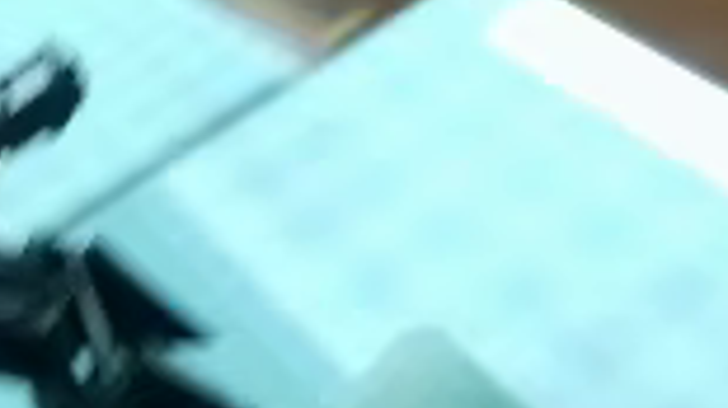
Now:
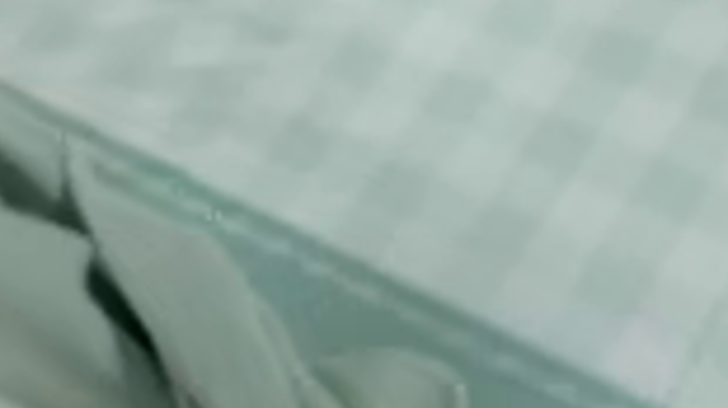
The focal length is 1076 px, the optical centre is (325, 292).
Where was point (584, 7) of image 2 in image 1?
out of view
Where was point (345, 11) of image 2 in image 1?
[688, 369]
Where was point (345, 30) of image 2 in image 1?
[681, 391]
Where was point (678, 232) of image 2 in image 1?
out of view
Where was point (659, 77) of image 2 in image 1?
out of view
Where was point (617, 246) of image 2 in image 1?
out of view
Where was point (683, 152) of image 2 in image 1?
out of view
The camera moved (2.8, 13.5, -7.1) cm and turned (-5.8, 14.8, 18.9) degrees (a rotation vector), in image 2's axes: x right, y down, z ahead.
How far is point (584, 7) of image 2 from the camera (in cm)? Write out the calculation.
In image 1: out of view, so can't triangulate
Estimated depth ≈ 74.4 cm
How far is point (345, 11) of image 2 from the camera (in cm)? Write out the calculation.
In image 1: (688, 369)
Lens distortion: small
With the camera's turn undone = (688, 369) rotated by (5.8, -14.8, -18.9) degrees = (390, 189)
Shift in y = 189 − 11 = 178 px
Pixels from centre = 189 − 292 = -103 px
Depth = (focal length × move down − pixels from centre × move ahead) / shift = (1076 × 13.5 − (-103) × (-7.1)) / 178 = (14526 − 731.3) / 178 = 13794.7 / 178 = 77.5 cm
